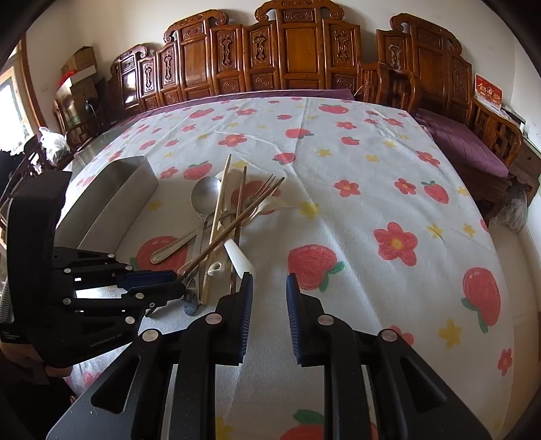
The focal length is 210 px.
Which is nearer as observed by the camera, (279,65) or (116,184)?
(116,184)

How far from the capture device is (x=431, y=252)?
18.1 cm

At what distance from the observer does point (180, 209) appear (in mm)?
264

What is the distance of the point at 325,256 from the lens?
0.197 metres

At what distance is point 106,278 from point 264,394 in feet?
0.533

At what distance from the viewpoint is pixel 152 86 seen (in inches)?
45.50

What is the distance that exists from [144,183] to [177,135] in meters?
0.244

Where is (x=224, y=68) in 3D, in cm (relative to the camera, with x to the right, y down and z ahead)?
(-28.5, -102.4, 102.0)

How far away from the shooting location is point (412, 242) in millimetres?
193

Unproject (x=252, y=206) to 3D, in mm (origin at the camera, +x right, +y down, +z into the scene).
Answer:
(-17, -23, 217)

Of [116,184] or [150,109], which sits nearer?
[116,184]

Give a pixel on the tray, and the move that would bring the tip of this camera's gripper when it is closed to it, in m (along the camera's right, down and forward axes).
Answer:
(112, 190), offset (-0.304, -0.111, 0.184)

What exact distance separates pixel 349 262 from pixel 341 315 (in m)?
0.054

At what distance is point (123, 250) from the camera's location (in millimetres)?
228

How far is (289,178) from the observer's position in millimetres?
280

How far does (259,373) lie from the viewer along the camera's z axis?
0.135 meters

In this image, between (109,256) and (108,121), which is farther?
(108,121)

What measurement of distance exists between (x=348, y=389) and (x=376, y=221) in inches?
8.16
